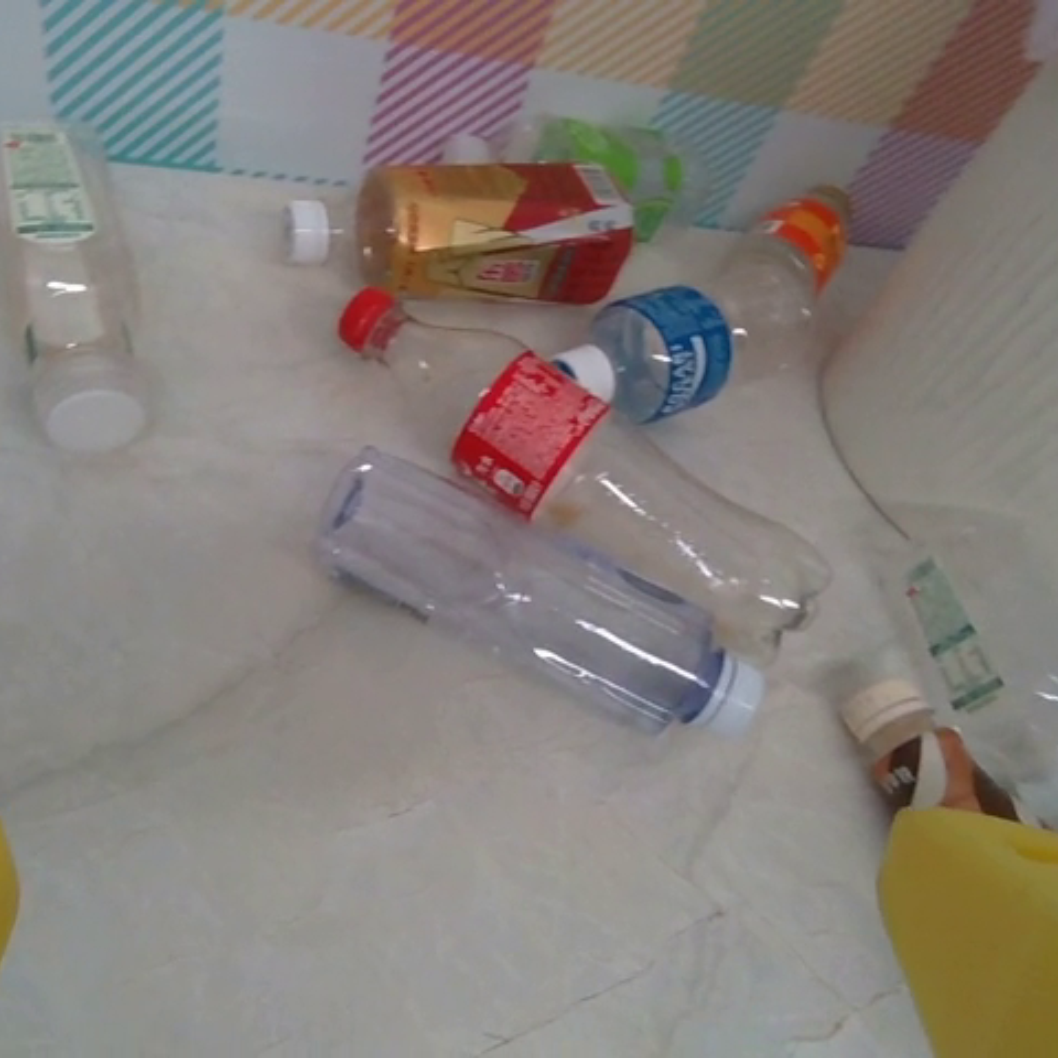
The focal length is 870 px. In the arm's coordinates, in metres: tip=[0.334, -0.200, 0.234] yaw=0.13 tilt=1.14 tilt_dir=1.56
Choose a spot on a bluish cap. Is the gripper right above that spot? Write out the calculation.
Bluish cap: at (732, 699)
Going straight down, the gripper lands: below the image
Offset right in the image ~ 0.163 m
Offset up in the image ~ 0.122 m
Image right, in the arm's axes = (cos(yaw), sin(yaw)) = (cos(0.13), sin(0.13)) = (0.992, 0.130)
Image up, in the arm's axes = (-sin(yaw), cos(yaw)) = (-0.130, 0.992)
Move = offset right * image right + offset up * image up = 0.163 * (0.992, 0.130) + 0.122 * (-0.130, 0.992) = (0.146, 0.142) m
Goal = tip + move = (0.334, -0.200) + (0.146, 0.142) = (0.480, -0.058) m
Length of the move = sqrt(0.146**2 + 0.142**2) = 0.204 m
Lined up (within 0.02 m)? 0.204 >= 0.02, so no
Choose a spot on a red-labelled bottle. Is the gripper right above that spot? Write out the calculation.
Red-labelled bottle: at (523, 433)
Going straight down, the gripper lands: below the image
Offset right in the image ~ 0.080 m
Offset up in the image ~ 0.227 m
Image right, in the arm's axes = (cos(yaw), sin(yaw)) = (cos(0.13), sin(0.13)) = (0.992, 0.130)
Image up, in the arm's axes = (-sin(yaw), cos(yaw)) = (-0.130, 0.992)
Move = offset right * image right + offset up * image up = 0.080 * (0.992, 0.130) + 0.227 * (-0.130, 0.992) = (0.050, 0.236) m
Goal = tip + move = (0.334, -0.200) + (0.050, 0.236) = (0.384, 0.036) m
Length of the move = sqrt(0.050**2 + 0.236**2) = 0.241 m
Lined up (within 0.02 m)? 0.241 >= 0.02, so no
